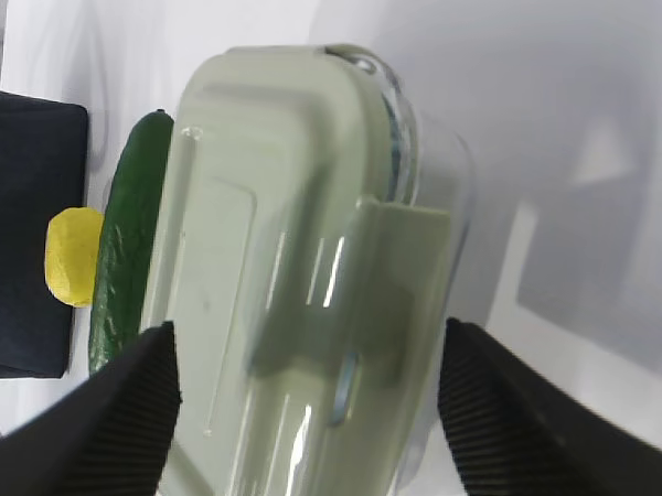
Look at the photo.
Comparing the lemon with the bag seen at 20,146, the object closer to the gripper's fingertips is the lemon.
With respect to the fingertips, the cucumber shows up on the left side of the frame.
In distance from the camera, the bag seen at 20,146 compared with the cucumber is farther.
